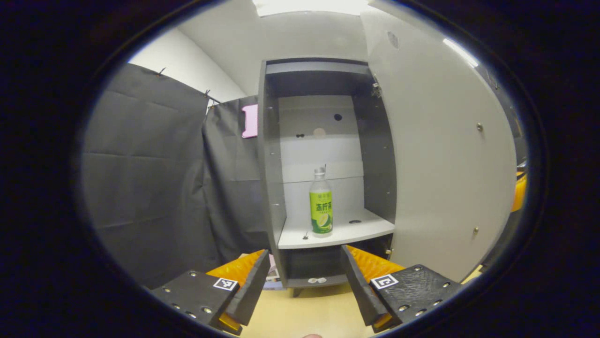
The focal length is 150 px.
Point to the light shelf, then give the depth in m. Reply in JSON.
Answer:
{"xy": [347, 232], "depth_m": 0.422}

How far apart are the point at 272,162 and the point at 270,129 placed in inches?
4.74

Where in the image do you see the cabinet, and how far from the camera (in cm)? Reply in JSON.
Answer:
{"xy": [323, 155], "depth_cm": 67.1}

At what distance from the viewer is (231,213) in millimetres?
978

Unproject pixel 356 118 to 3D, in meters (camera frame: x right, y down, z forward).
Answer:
(0.282, -0.292, 0.657)

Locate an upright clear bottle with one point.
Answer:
(321, 203)

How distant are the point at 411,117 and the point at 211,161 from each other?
1227 millimetres

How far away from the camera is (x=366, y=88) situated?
1.584 ft

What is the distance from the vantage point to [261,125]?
1.167 ft

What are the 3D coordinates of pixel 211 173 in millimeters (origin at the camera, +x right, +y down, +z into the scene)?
(-686, 26, 1021)

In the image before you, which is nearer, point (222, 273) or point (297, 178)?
point (222, 273)

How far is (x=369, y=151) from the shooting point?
0.576 metres

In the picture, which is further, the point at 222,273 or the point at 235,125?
the point at 235,125

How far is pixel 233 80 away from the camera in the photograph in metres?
2.370

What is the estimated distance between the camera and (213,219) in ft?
3.161

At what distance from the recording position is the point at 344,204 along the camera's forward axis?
2.191ft

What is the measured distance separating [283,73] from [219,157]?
87.4 cm

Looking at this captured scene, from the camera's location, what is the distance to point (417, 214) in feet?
0.902

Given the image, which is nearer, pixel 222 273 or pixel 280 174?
pixel 222 273

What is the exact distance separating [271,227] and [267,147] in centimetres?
24.5

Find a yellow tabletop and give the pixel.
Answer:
[304,312]
